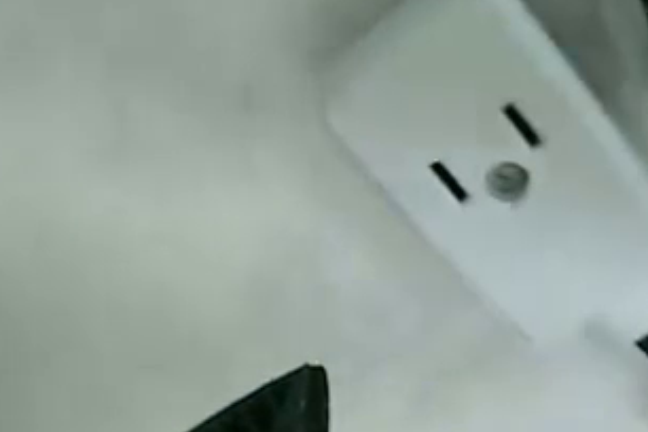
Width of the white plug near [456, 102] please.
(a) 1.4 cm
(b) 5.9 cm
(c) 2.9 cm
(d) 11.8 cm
c
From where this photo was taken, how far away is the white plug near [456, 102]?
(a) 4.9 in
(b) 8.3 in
a
